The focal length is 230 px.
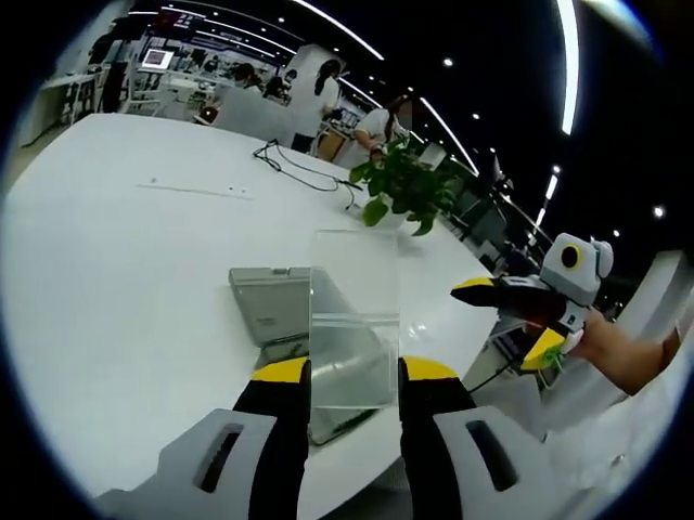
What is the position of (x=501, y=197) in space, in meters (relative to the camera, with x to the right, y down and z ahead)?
(3.536, -1.450, 4.424)

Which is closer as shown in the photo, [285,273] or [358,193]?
[285,273]

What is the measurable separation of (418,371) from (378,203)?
2.041 ft

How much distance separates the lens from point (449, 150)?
4699 millimetres

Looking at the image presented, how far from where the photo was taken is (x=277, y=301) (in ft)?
0.940

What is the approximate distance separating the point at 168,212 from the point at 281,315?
280 millimetres

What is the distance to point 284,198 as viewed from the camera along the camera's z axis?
1.902 ft

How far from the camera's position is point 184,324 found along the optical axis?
203 millimetres

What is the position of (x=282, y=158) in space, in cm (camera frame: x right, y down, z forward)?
(-28.7, -41.5, 84.9)

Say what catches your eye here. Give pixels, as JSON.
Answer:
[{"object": "clear divider", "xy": [352, 314]}]

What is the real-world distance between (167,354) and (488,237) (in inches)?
219.23

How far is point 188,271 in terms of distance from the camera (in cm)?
25.6

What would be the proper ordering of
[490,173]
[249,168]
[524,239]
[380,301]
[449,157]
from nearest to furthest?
1. [380,301]
2. [249,168]
3. [490,173]
4. [524,239]
5. [449,157]

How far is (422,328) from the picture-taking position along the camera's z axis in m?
0.469

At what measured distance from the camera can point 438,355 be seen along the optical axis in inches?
16.61

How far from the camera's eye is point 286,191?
62.6 centimetres

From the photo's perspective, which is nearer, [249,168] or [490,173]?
[249,168]

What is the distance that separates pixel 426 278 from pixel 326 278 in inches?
24.51
